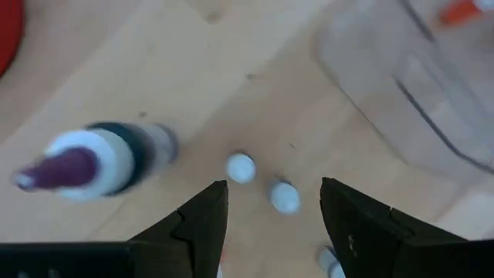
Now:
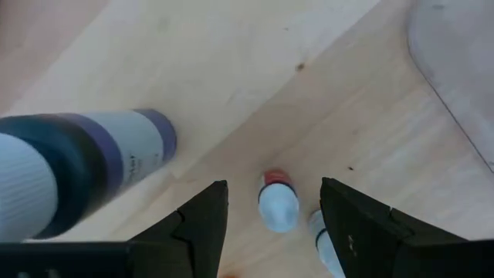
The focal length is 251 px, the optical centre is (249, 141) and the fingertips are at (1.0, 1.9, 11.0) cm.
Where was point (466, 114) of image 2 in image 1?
[363, 103]
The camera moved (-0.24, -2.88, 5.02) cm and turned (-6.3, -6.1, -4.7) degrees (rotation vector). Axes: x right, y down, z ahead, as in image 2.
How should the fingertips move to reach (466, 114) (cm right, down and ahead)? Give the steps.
Same point in image 1: (363, 103)
Lens distortion: small
With the camera's turn undone = (363, 103) rotated by (6.3, 6.1, 4.7) degrees = (404, 83)
Disparity in x = 404 - 466 = -62 px
Pixels from centre = 404 - 249 = 155 px
Depth = (focal length * move right - pixels from centre * move ahead) / disparity = (251 * (-0.24) - 155 * 5.02) / (-62) = (-60.24 - 778.1) / (-62) = -838.34 / (-62) = 13.5 cm
Right of the camera ~ 11.9 cm
Down from the camera ~ -1.5 cm
Offset = (right, down, depth) - fingertips = (11.9, -1.5, 13.5) - (1.0, 1.9, 11.0) = (10.9, -3.4, 2.5) cm
Between the fingers? no
